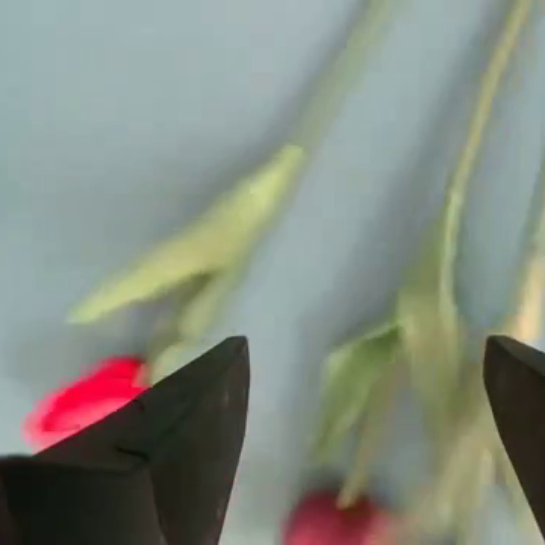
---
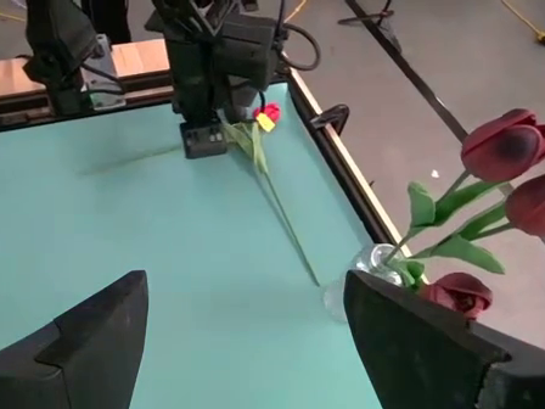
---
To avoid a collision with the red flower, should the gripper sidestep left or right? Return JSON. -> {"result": "left"}
